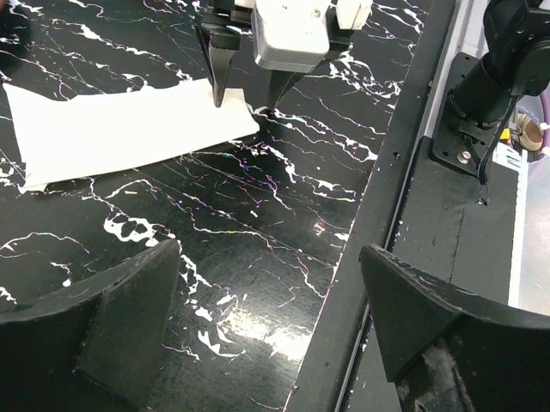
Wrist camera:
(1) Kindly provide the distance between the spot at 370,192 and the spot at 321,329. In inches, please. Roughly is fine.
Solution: approx 6 inches
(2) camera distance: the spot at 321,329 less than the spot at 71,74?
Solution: yes
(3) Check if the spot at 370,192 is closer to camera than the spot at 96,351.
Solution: no
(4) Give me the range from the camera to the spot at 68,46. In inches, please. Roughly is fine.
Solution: About 14 inches from the camera.
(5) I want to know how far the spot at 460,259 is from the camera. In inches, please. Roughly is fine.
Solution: Somewhere near 13 inches.
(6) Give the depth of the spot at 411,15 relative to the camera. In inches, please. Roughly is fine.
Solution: It's roughly 19 inches from the lens.
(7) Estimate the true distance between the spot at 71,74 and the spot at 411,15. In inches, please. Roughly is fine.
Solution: Somewhere around 18 inches.
